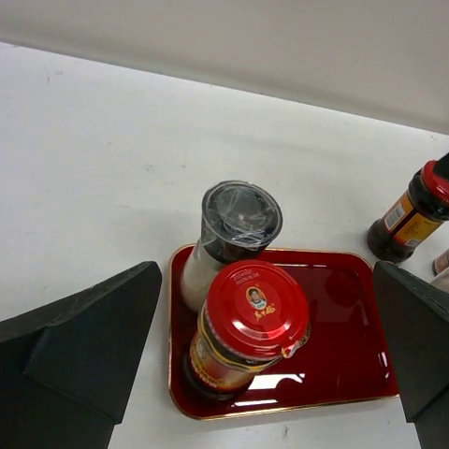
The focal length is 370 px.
distance from camera to the tray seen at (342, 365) ... 374 mm.
L/R of the tray w.r.t. gripper ... Right.
side shift to align with the red-capped jar seen at (253, 317) ... Left 9 mm.
